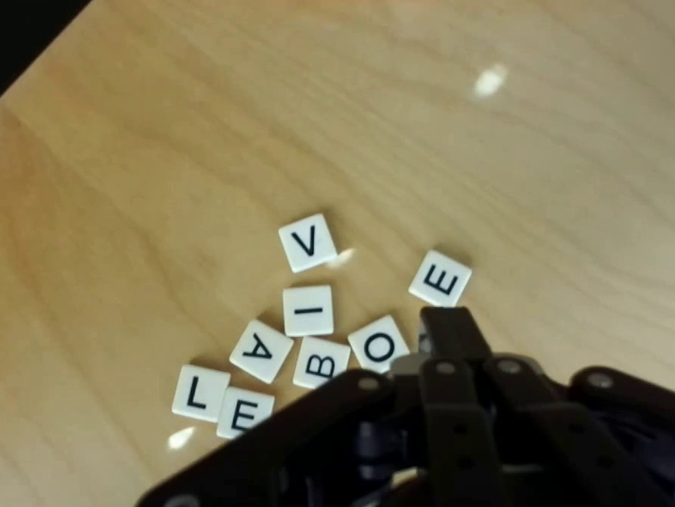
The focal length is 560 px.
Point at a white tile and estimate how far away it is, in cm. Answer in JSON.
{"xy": [262, 347], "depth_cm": 21.1}
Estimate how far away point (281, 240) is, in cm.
22.0
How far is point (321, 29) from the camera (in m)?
0.229
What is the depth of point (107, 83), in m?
0.230
